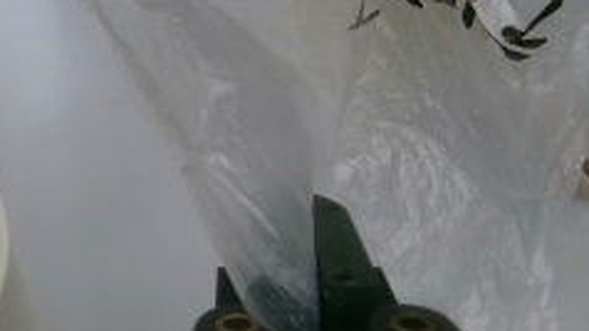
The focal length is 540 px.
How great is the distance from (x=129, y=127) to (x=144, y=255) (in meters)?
0.069

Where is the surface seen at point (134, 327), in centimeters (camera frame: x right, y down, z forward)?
(-6.1, 6.2, 19.5)

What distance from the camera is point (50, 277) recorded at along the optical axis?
19.9 centimetres

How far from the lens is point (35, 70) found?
260 mm

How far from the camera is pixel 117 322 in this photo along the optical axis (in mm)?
195

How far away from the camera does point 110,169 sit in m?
0.234

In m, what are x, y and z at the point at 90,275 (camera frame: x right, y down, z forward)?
(-0.081, 0.044, 0.204)

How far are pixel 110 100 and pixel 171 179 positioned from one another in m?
0.056

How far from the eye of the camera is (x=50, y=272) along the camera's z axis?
20.1 cm

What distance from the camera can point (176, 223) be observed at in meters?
0.225

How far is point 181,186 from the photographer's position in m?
0.236

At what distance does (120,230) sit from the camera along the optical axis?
0.713 feet

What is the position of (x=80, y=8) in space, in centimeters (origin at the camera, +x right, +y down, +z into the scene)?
(-11.9, -8.7, 29.4)

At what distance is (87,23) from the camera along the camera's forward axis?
288 millimetres
